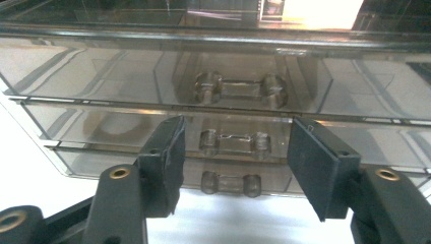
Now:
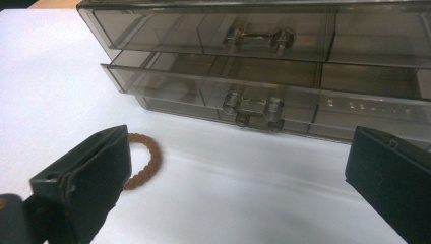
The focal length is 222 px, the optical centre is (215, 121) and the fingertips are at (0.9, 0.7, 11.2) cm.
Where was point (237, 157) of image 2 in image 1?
[202, 231]
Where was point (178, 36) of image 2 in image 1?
[123, 79]
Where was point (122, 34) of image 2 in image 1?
[30, 74]
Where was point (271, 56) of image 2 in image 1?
[263, 108]
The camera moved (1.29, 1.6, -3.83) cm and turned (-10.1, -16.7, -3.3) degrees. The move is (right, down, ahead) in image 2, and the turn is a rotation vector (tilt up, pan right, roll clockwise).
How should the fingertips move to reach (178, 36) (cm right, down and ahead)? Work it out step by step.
Match in image 1: (123, 79)
Lens distortion: small
Corrected for the turn = (123, 79) rotated by (10.1, 16.7, 3.3) degrees = (193, 38)
Shift in x = 193 - 178 = 15 px
Pixels from centre = 193 - 215 = -22 px
Depth = (focal length * move right - pixels from centre * move ahead) / shift = (222 * 1.29 - (-22) * (-3.83)) / 15 = (286.38 - 84.26) / 15 = 202.12 / 15 = 13.5 cm
Right of the camera = (x - centre x) * depth / focal length = (178 - 215) * 13.5 / 222 = -2.2 cm
Down from the camera = (y - centre y) * depth / focal length = (36 - 121) * 13.5 / 222 = -5.2 cm
Offset = (right, down, depth) - fingertips = (-2.2, -5.2, 13.5) - (0.9, 0.7, 11.2) = (-3.1, -5.9, 2.3) cm
Between the fingers? no
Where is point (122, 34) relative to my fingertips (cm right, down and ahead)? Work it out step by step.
Match in image 1: (30, 74)
Lens distortion: small
Corrected for the turn = (30, 74) rotated by (10.1, 16.7, 3.3) degrees = (118, 35)
Shift in x = 118 - 122 = -4 px, too small to triangulate
Depth by eye: about 14.7 cm
Right of the camera = (x - centre x) * depth / focal length = (122 - 215) * 14.7 / 222 = -6.2 cm
Down from the camera = (y - centre y) * depth / focal length = (34 - 121) * 14.7 / 222 = -5.8 cm
Offset = (right, down, depth) - fingertips = (-6.2, -5.8, 14.7) - (0.9, 0.7, 11.2) = (-7.1, -6.5, 3.5) cm
Between the fingers? no
